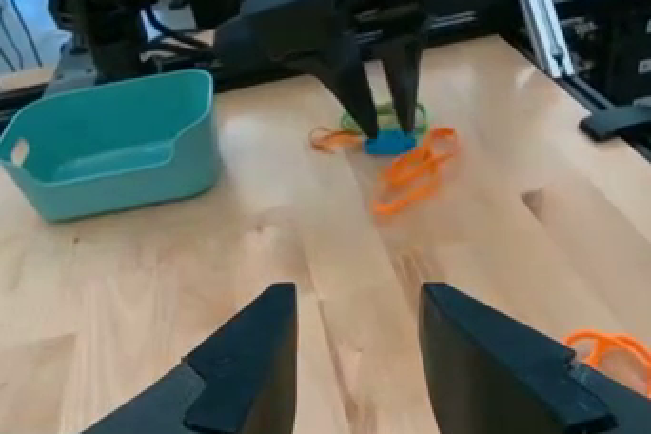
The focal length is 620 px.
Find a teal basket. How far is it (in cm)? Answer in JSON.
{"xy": [107, 147], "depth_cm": 50.4}
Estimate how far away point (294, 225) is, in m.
0.403
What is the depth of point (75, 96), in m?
0.479
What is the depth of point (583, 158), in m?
0.410
